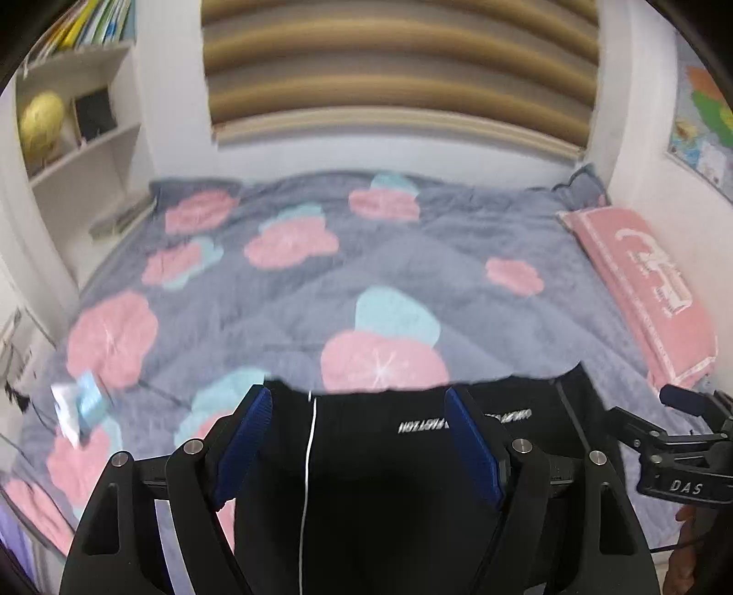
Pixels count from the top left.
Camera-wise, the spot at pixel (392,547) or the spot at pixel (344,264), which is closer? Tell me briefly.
The spot at pixel (392,547), I think.

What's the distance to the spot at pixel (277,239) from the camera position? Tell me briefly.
69.0 cm from the camera.

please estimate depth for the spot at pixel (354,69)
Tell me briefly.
60.8 cm from the camera.

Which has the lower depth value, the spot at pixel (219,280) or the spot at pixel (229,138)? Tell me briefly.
Going with the spot at pixel (219,280).

